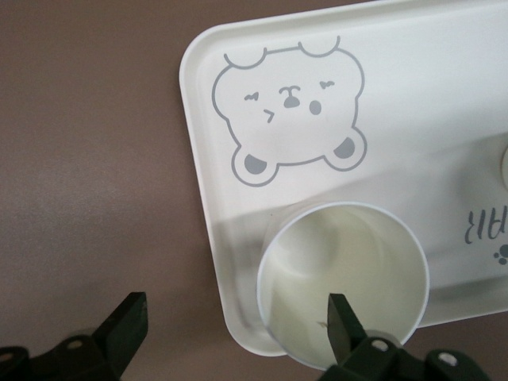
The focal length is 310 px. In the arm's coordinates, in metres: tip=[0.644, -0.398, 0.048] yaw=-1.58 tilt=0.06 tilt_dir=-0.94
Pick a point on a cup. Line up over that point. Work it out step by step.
Cup: pixel (352, 249)
Where the gripper would land: (238, 279)
Offset right in the picture ≈ 0.079 m
Offset up in the picture ≈ 0.020 m
Picture right, in the arm's axes = (cos(yaw), sin(yaw)) = (cos(-1.58), sin(-1.58)) = (-0.009, -1.000)
Picture up, in the arm's axes = (-sin(yaw), cos(yaw)) = (1.000, -0.009)
Move = offset right × picture right + offset up × picture up = 0.079 × (-0.009, -1.000) + 0.020 × (1.000, -0.009) = (0.019, -0.079) m
Goal = tip + move = (0.644, -0.398) + (0.019, -0.079) = (0.663, -0.477) m
Distance to move = √(0.019² + (-0.079)²) = 0.081 m
Lined up before the move (within 0.02 m)? 0.081 ≥ 0.02, so no
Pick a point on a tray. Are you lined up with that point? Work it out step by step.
Tray: pixel (371, 102)
Where the gripper would land: (238, 279)
Offset right in the picture ≈ 0.093 m
Offset up in the picture ≈ 0.120 m
Picture right, in the arm's axes = (cos(yaw), sin(yaw)) = (cos(-1.58), sin(-1.58)) = (-0.009, -1.000)
Picture up, in the arm's axes = (-sin(yaw), cos(yaw)) = (1.000, -0.009)
Move = offset right × picture right + offset up × picture up = 0.093 × (-0.009, -1.000) + 0.120 × (1.000, -0.009) = (0.119, -0.094) m
Goal = tip + move = (0.644, -0.398) + (0.119, -0.094) = (0.763, -0.492) m
Distance to move = √(0.119² + (-0.094)²) = 0.152 m
Lined up (within 0.02 m)? 0.152 ≥ 0.02, so no
